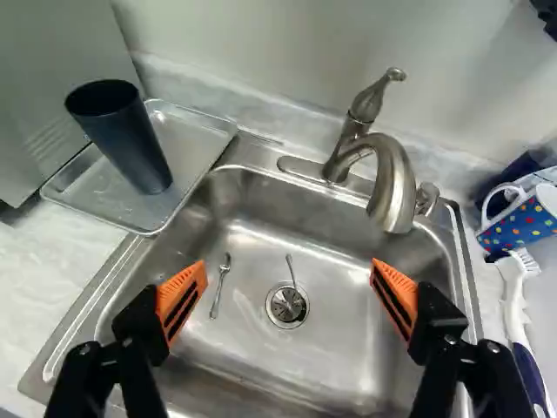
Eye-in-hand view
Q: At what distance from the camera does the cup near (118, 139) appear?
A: 11 in.
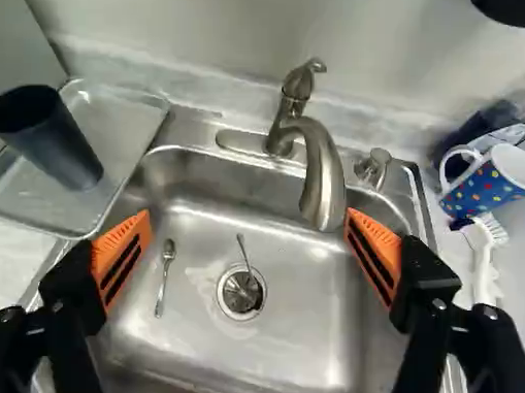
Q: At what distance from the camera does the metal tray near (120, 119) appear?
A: 21 in.
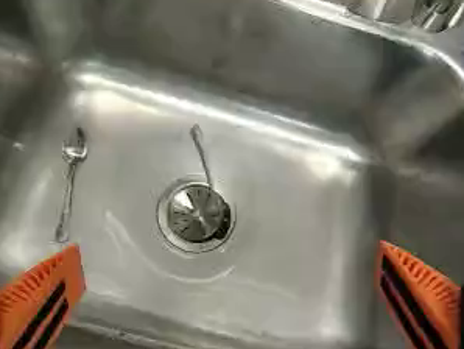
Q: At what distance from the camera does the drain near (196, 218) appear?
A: 21 in.
